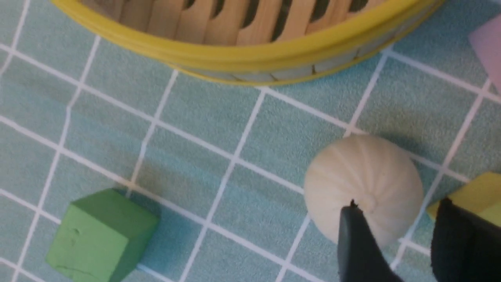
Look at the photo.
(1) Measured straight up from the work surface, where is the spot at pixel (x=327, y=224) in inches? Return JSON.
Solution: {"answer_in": 1.3}
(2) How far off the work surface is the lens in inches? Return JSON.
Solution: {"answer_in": 7.3}
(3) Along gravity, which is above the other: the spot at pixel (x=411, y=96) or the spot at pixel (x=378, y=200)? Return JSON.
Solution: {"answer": "spot at pixel (x=378, y=200)"}
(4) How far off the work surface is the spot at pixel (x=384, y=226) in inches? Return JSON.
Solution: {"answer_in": 1.5}
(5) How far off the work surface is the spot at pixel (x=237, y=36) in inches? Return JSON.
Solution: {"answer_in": 1.1}
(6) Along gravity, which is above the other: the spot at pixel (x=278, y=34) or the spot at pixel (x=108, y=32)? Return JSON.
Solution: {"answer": "spot at pixel (x=108, y=32)"}
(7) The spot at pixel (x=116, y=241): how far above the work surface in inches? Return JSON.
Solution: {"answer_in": 1.3}
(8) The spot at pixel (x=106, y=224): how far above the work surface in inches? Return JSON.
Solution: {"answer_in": 1.3}
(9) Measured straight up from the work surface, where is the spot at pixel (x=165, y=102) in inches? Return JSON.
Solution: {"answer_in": 0.0}
